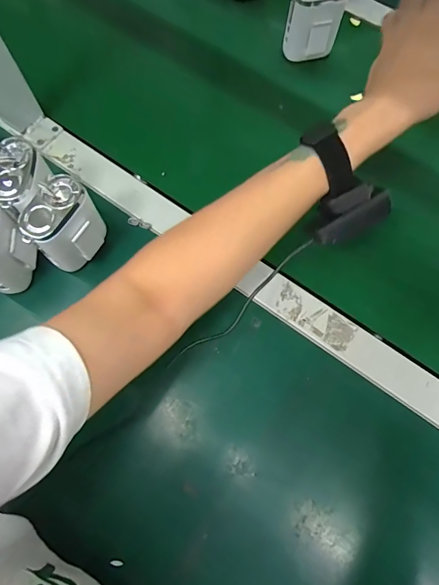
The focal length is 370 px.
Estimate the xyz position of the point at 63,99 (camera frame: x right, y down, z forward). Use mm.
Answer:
(-197, -245, 474)

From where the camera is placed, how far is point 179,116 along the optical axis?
63.3cm

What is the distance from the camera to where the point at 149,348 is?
292 mm

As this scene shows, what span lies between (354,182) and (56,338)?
251mm

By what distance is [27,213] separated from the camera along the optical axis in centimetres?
33.3

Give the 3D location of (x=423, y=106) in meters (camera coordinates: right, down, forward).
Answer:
(0.162, -0.147, 0.294)

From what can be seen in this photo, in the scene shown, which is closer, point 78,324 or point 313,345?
point 78,324

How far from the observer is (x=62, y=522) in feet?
1.012

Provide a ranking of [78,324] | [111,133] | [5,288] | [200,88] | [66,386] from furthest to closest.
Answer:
[200,88] → [111,133] → [5,288] → [78,324] → [66,386]

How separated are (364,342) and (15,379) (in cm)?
31.5

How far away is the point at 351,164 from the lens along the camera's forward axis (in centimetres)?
29.9

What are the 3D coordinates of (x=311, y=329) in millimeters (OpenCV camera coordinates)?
(95, 39, 384)

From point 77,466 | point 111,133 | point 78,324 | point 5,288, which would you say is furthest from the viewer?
point 111,133

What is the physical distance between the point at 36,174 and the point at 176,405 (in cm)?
25.5

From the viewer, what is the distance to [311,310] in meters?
0.391

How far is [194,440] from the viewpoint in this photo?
1.165 ft

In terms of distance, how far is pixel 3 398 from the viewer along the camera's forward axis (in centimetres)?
18.8

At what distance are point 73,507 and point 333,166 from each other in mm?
353

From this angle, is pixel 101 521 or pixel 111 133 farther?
pixel 111 133

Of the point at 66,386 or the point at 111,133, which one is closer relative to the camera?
the point at 66,386

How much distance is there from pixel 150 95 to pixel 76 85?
0.432ft

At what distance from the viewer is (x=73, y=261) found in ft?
1.243

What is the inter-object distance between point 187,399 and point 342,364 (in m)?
0.160
